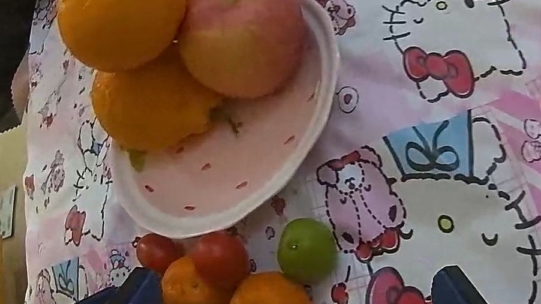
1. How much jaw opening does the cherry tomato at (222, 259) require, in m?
About 0.032 metres.
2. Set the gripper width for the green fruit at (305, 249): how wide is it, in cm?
The green fruit at (305, 249): about 3.1 centimetres.
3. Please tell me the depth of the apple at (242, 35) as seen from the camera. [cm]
Estimated at 19.3 centimetres.
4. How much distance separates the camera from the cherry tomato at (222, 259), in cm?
It's about 18.9 centimetres away.
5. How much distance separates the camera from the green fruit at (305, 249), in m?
About 0.187 metres.
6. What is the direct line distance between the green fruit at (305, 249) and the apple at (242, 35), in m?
Estimated: 0.120 metres.
